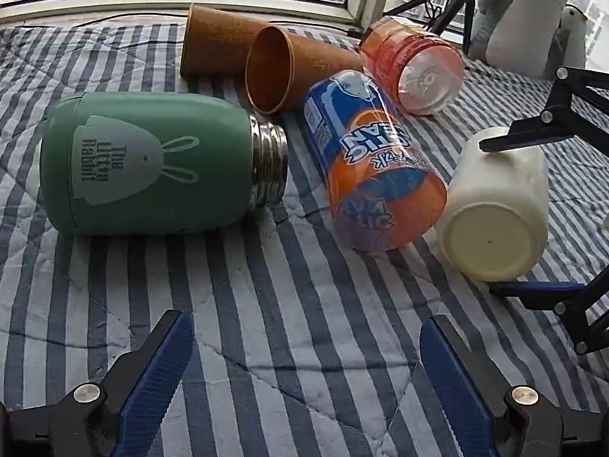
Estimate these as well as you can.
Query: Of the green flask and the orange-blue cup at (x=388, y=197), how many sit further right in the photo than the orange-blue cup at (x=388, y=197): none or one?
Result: none
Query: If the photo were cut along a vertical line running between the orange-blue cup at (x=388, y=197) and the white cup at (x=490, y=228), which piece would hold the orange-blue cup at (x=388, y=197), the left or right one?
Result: left
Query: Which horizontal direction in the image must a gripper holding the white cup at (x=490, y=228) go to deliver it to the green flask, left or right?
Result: left
